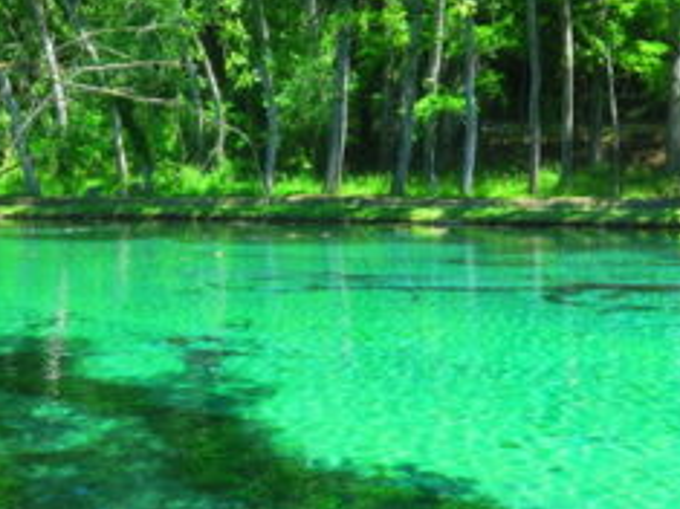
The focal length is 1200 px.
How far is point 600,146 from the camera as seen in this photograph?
40105 millimetres

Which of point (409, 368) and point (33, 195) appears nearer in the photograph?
point (409, 368)

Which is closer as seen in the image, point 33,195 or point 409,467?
point 409,467

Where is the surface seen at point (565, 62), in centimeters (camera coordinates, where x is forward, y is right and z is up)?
(3410, 632, 544)

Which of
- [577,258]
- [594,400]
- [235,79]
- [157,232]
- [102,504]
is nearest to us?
[102,504]

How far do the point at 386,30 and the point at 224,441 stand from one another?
27955 millimetres

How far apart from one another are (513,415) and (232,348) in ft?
14.5

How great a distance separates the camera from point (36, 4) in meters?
31.0

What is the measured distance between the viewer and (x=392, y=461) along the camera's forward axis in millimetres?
9240

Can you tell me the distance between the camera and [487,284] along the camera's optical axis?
2052 cm

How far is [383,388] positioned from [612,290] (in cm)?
857

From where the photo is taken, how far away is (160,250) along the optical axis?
27307 mm

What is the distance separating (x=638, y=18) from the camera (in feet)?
124

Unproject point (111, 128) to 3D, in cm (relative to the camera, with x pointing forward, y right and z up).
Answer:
(4005, -776, 427)

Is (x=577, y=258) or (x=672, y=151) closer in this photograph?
(x=577, y=258)

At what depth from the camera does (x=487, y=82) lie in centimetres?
3770

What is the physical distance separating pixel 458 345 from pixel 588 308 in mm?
3717

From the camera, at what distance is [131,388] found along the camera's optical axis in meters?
11.9

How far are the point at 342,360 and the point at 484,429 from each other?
11.3 feet

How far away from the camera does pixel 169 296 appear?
760 inches

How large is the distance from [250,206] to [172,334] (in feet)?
64.9

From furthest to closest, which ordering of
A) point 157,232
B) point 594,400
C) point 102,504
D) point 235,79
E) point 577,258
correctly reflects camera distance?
point 235,79 > point 157,232 > point 577,258 > point 594,400 > point 102,504

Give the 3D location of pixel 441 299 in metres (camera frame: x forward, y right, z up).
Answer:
(18.72, 1.53, -0.67)
